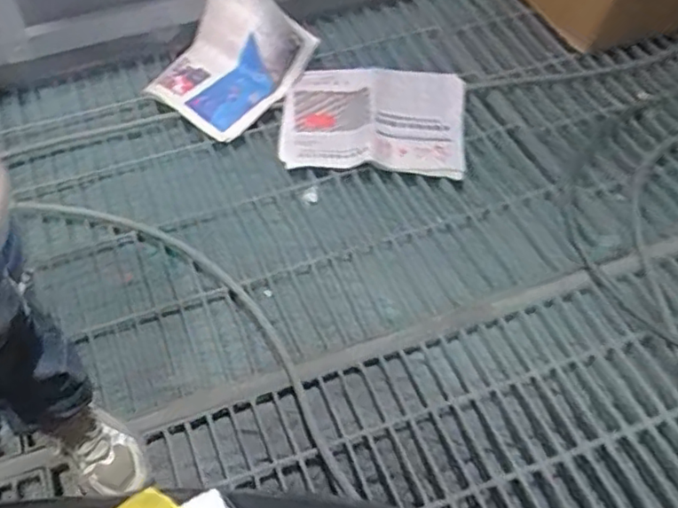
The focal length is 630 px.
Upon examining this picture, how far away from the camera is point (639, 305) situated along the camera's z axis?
1.195 m

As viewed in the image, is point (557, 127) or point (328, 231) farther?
point (557, 127)

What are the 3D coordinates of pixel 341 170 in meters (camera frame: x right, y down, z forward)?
(0.001, -0.180, 1.366)

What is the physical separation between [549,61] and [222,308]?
101.4cm

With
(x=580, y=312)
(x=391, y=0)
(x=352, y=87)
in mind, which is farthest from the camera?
(x=391, y=0)

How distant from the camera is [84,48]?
148.3 centimetres

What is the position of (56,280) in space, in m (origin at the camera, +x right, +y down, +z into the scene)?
(-0.540, 0.051, 1.143)

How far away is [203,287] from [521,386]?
1.917 ft

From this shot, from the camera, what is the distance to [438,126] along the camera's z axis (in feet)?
4.575

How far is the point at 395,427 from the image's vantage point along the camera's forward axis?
1.051m

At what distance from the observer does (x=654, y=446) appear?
1.059m

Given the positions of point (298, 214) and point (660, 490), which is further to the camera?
point (298, 214)

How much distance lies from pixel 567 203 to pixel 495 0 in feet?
2.225

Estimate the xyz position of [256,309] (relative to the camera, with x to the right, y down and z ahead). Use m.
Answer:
(-0.155, 0.103, 1.152)

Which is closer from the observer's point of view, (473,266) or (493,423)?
(493,423)

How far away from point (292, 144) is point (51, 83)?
1.961ft

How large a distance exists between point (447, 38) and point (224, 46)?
574 mm

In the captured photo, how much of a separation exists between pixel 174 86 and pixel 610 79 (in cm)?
101.4

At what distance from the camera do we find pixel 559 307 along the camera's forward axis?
1191 millimetres

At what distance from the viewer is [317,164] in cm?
137.2

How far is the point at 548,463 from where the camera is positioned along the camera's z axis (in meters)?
1.037

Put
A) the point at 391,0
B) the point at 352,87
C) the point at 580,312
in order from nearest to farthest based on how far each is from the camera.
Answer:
the point at 580,312
the point at 352,87
the point at 391,0

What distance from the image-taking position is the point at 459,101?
146.8 centimetres
